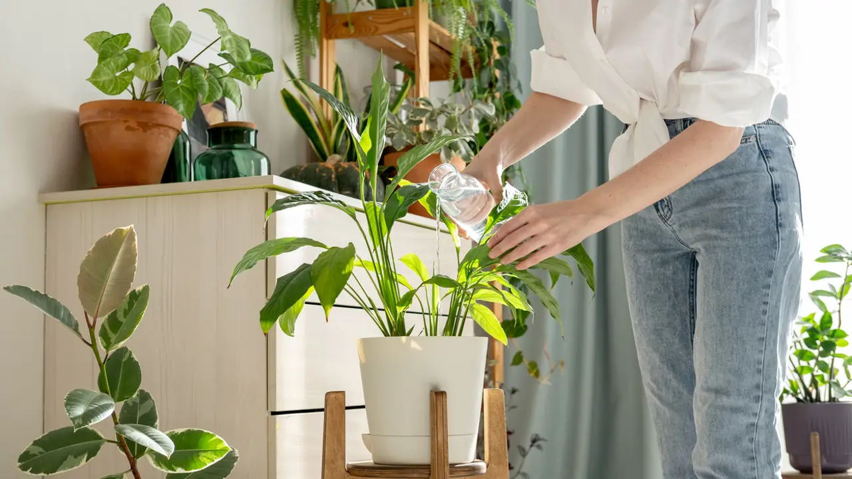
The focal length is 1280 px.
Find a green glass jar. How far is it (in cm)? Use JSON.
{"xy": [231, 152], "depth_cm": 284.0}
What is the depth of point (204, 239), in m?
2.609
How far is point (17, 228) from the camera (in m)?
2.656
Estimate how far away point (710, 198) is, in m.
2.113
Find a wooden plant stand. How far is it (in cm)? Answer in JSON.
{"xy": [437, 440], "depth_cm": 218.0}
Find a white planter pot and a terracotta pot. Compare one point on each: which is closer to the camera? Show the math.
White planter pot: at (411, 391), depth ≈ 221.4 cm
Terracotta pot: at (128, 140), depth ≈ 272.8 cm
Comparison: 221.4 < 272.8
Closer to the camera: white planter pot
